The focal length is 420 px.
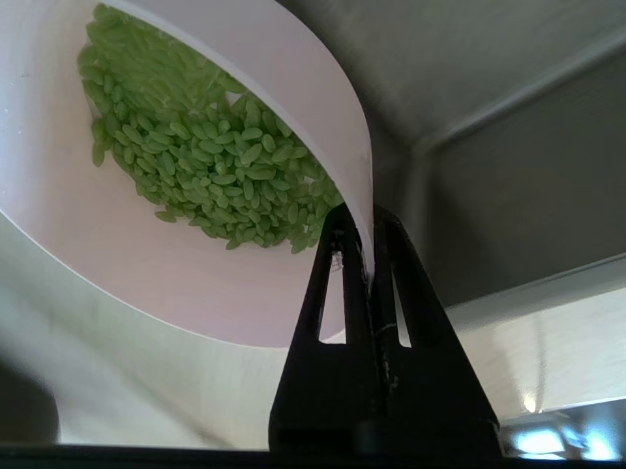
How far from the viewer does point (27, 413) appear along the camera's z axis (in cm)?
35.3

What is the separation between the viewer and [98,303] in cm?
30.7

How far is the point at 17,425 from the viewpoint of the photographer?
0.341 meters

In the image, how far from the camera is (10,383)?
1.152 ft

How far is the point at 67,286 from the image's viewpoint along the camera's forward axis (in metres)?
0.301

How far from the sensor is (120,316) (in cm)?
31.2

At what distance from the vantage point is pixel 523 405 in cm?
27.2
